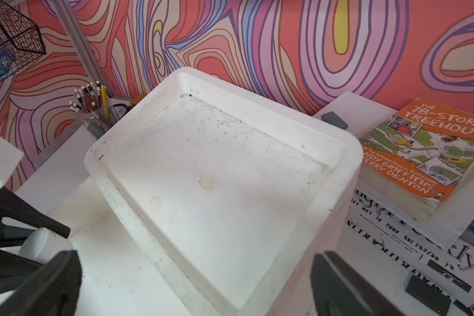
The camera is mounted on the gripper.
Prompt: Sideways distance, fingertips to the orange book located at 428,148? Reply in plain English.
Response: 34.2 cm right, approximately.

Prompt: How much reach is still needed along the approach axis to get level with the orange book located at 428,148? Reply in plain English.
Response: The orange book located at 428,148: 26.7 cm.

